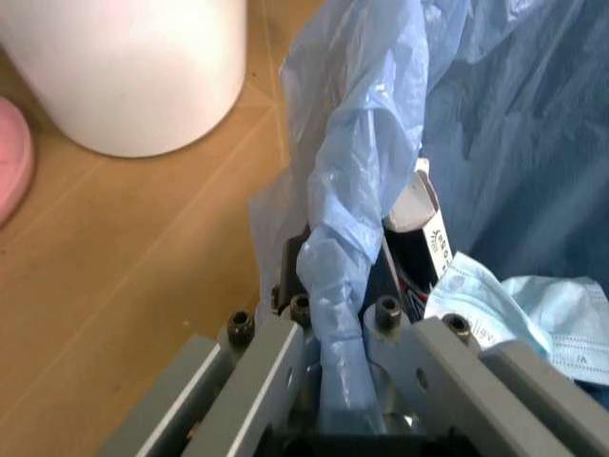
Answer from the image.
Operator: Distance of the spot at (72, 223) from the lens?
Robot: Around 412 mm
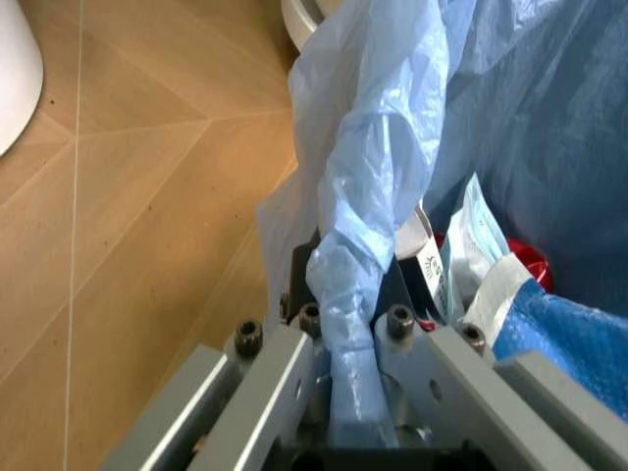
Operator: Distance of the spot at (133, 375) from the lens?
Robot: Around 359 mm
